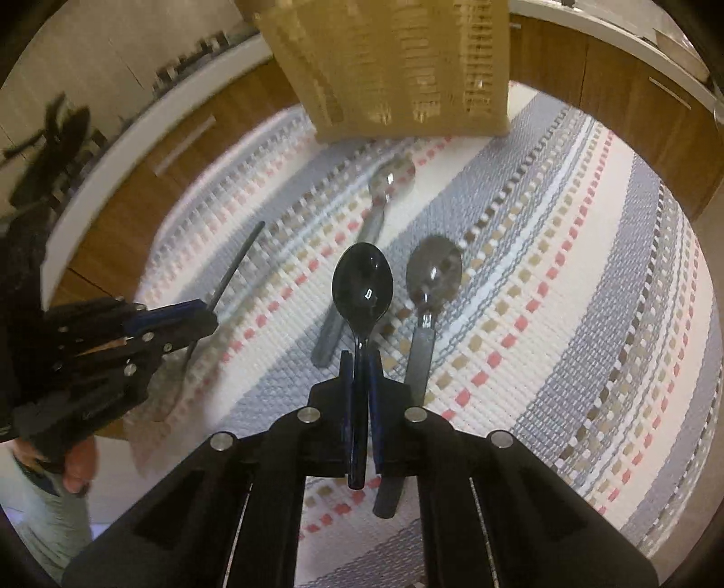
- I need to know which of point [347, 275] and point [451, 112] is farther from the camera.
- point [451, 112]
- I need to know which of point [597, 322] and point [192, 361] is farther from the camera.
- point [192, 361]
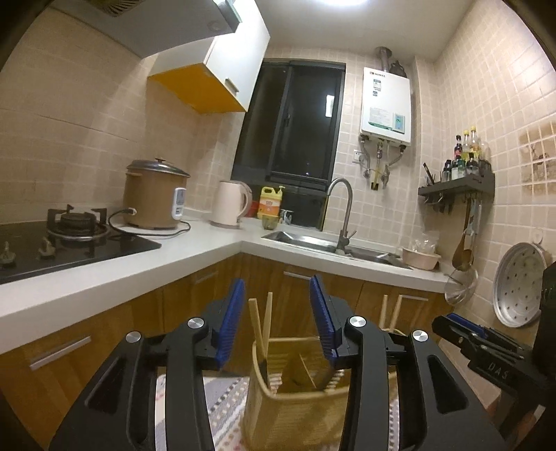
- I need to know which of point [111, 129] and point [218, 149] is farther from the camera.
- point [218, 149]
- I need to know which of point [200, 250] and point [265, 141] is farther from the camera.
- point [265, 141]
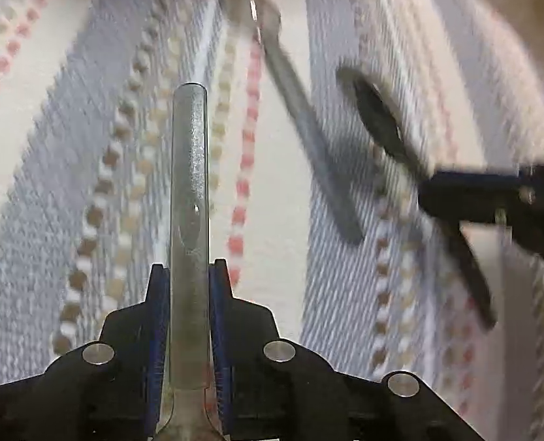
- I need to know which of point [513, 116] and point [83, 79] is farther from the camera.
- point [513, 116]
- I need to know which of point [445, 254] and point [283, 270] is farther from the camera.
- point [445, 254]
